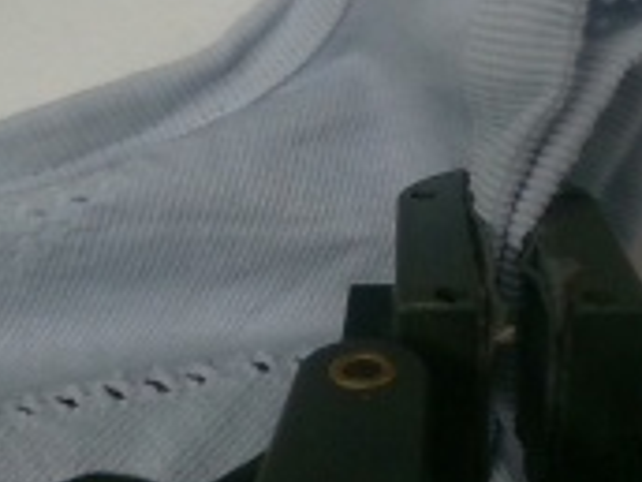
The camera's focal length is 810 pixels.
Query: camera to the spot at pixel <378, 54> distance pls
(A) 87.0 cm
(B) 45.3 cm
(C) 12.3 cm
(D) 23.6 cm
Result: C
Query: What's the distance from my viewpoint to the spot at pixel <375, 244>?
(A) 5.2 cm
(B) 7.6 cm
(C) 11.1 cm
(D) 16.1 cm
Result: C
Query: I need the actual distance from the spot at pixel <251, 46> to the spot at pixel <375, 244>, not the on-screen one.
(A) 5.1 cm
(B) 3.3 cm
Result: A
Query: I want to know how far the spot at pixel <251, 46> is from the camera.
(A) 14.3 cm
(B) 24.5 cm
Result: A
Query: i need the depth for the spot at pixel <296, 207>
(A) 11.3 cm
(B) 23.7 cm
Result: A
Query: Using depth, how far is the spot at pixel <296, 207> from the spot at pixel <39, 241>?
(A) 32.7 cm
(B) 3.6 cm
(C) 15.7 cm
(D) 7.5 cm
Result: B
Query: How far off is the spot at pixel <274, 155> from whoever took this picture?
(A) 28.2 cm
(B) 11.8 cm
(C) 18.3 cm
Result: B
Query: I need to know if the spot at pixel <39, 241> is closer than 6 cm to the camera.
(A) No
(B) Yes
Result: A
